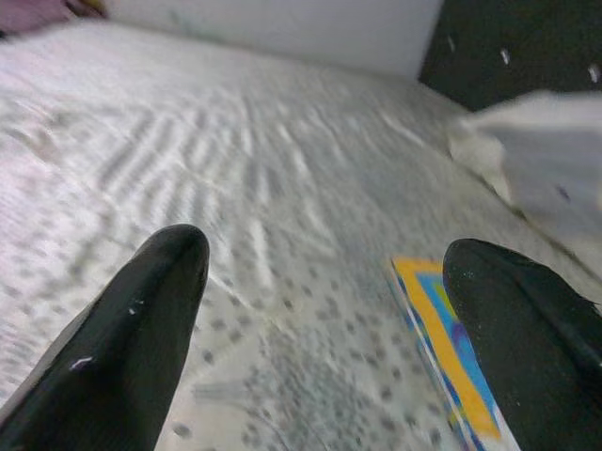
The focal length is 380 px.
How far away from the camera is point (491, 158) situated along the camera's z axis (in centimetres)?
57.4

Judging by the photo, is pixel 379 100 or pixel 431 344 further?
pixel 379 100

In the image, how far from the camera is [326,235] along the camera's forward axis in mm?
363

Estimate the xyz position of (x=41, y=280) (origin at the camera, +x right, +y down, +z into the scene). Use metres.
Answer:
(-0.169, 0.037, 0.246)

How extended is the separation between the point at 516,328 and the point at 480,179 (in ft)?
1.96

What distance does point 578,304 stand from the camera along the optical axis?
0.219ft

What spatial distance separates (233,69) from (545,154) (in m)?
0.72

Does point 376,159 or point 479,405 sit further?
point 376,159

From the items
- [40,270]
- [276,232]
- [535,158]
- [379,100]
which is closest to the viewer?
[40,270]

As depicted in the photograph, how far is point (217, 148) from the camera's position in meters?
0.49

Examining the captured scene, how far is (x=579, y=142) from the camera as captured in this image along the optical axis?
44.7 centimetres

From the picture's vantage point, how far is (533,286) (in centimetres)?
7.3

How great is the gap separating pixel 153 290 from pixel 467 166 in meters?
0.65

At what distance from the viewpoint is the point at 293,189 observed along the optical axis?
436 millimetres

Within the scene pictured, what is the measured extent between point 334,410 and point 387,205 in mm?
285

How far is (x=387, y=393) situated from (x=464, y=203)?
359 mm

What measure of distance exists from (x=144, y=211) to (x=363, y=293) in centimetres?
20.1

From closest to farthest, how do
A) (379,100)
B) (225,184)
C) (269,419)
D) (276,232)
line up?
(269,419), (276,232), (225,184), (379,100)

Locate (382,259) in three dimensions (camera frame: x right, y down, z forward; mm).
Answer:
(71, 33, 344)

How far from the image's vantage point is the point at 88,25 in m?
1.06

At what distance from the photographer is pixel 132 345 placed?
0.06 m

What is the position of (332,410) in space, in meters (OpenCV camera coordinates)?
(0.016, 0.101, 0.207)

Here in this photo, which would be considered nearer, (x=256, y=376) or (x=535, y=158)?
(x=256, y=376)
